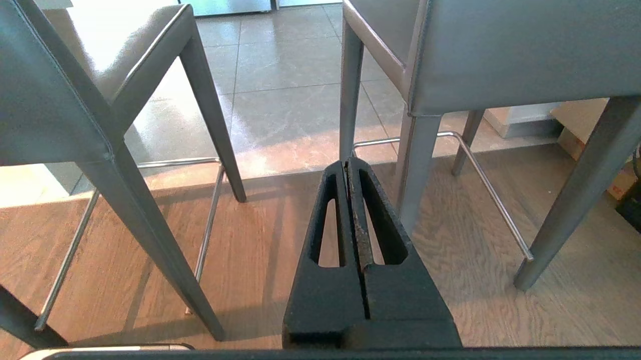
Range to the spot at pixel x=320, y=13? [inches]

89.1

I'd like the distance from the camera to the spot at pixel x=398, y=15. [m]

0.556

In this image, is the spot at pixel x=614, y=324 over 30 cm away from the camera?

yep

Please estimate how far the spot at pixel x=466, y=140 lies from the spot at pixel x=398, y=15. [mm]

556

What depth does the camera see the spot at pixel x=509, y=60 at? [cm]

36.0

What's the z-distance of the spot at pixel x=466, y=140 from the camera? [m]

0.988

